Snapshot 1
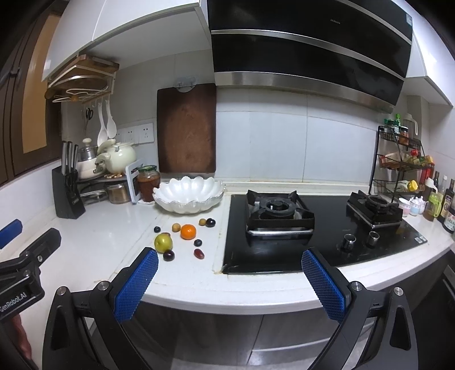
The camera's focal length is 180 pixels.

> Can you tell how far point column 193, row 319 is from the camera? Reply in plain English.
It's roughly 32.4 cm from the lens.
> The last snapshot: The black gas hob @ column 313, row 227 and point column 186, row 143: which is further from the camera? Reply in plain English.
Point column 186, row 143 is farther.
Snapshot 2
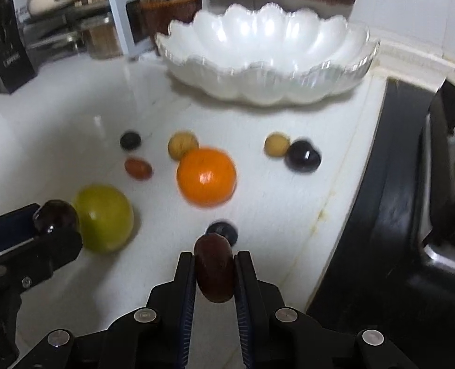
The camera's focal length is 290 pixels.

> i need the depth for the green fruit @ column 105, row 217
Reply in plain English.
About 17.2 cm from the camera.
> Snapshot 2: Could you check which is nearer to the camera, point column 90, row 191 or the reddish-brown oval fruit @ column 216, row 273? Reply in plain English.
It's the reddish-brown oval fruit @ column 216, row 273.
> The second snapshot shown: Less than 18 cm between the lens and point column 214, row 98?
no
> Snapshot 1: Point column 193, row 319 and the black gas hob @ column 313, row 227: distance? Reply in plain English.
My estimate is 40.7 cm.
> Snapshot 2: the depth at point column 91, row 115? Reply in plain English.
About 34.1 cm from the camera.
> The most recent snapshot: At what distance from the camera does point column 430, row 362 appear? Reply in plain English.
Estimated at 11.5 cm.
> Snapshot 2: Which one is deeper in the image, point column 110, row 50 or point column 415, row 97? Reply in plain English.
Point column 110, row 50 is deeper.
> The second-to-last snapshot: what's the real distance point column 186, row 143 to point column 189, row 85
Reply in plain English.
They're about 26.7 cm apart.
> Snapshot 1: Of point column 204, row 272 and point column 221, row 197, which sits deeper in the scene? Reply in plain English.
Point column 221, row 197 is the farther one.
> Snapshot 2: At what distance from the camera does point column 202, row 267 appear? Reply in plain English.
Around 11.4 cm.
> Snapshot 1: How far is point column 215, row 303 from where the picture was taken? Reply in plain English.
About 28.3 cm.
